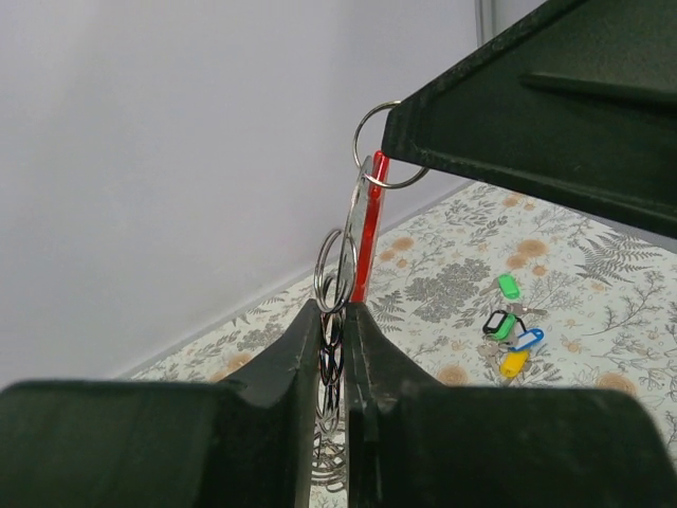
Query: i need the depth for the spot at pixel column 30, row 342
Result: 0.623 m
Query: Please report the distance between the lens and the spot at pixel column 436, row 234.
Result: 0.769 m
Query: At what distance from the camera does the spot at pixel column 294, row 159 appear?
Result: 0.690 m
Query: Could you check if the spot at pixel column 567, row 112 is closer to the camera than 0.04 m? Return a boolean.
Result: false
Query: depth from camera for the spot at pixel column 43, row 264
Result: 0.582 m
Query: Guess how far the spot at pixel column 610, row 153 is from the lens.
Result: 0.083 m
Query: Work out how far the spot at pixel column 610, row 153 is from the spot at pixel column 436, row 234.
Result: 0.697 m
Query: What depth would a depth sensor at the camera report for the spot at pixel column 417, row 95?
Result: 0.099 m
